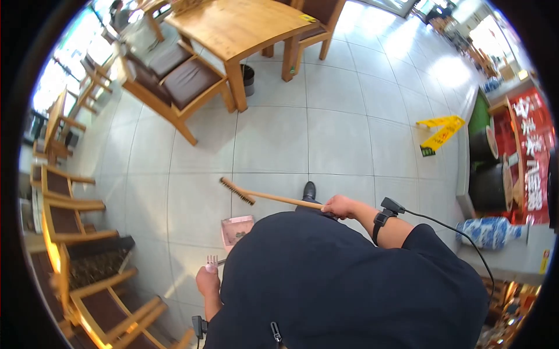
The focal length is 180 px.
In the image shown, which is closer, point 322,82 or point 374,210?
point 374,210

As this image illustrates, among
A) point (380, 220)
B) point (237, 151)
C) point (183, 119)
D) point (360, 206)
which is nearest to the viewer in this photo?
point (380, 220)

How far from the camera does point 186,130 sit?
1135mm

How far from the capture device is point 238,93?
113.8 cm

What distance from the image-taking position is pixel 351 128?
155.0cm

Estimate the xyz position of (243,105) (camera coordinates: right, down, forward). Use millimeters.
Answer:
(-384, -678, 1328)

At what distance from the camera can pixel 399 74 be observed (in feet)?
5.65

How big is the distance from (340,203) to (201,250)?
1190 mm

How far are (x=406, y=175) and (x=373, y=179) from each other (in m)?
0.46

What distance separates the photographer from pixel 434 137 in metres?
1.44

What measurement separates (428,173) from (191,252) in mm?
2485

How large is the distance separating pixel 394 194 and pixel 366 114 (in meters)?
0.85

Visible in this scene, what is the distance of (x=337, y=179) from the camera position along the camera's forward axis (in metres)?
1.47

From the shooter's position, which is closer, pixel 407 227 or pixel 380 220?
pixel 407 227

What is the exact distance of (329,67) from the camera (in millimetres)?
1599

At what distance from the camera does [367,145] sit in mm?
1554

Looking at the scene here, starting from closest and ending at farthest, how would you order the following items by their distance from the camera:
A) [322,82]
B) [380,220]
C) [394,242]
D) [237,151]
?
[394,242]
[380,220]
[237,151]
[322,82]

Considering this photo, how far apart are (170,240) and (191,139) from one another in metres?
0.87

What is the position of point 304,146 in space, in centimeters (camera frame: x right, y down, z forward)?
(11.8, -34.0, 145.9)

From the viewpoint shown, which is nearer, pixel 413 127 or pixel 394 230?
pixel 394 230

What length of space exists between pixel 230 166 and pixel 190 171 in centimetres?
37.2

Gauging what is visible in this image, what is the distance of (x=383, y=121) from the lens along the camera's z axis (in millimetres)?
1597

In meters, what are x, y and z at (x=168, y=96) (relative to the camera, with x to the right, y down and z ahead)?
(-0.782, -0.588, 0.840)
